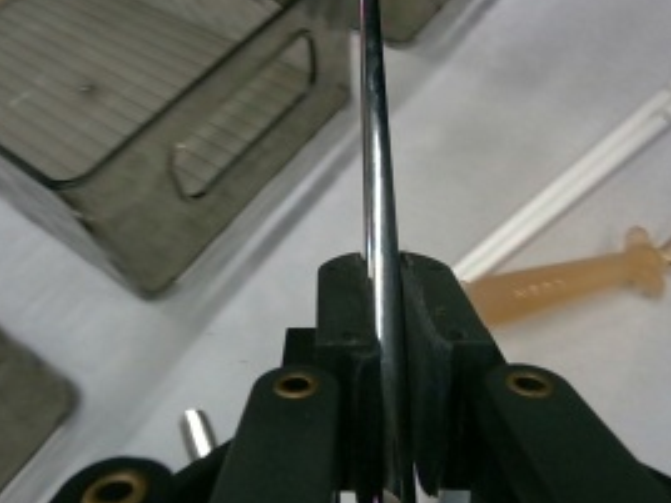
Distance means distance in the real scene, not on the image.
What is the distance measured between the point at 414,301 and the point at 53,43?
0.328 m

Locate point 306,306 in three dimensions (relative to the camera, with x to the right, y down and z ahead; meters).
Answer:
(-0.012, 0.022, 0.220)

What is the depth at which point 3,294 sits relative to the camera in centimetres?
23.4

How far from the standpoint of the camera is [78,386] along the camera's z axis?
0.208m

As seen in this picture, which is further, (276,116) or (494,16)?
(494,16)

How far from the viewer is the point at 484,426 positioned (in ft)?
0.222

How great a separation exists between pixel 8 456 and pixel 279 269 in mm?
118

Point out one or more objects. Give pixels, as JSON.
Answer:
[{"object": "rod", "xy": [376, 148]}]

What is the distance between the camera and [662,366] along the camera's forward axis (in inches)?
7.71

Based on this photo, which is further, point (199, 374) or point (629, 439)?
point (199, 374)

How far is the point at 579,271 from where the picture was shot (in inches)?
8.12

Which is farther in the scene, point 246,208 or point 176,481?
point 246,208

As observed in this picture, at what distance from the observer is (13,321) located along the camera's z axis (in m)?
0.226

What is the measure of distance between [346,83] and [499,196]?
0.304 feet

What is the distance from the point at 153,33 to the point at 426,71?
6.42 inches

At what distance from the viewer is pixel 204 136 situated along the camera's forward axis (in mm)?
200

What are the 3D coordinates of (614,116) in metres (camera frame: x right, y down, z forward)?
(0.136, -0.066, 0.265)

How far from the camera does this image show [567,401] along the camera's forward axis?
6.6 centimetres
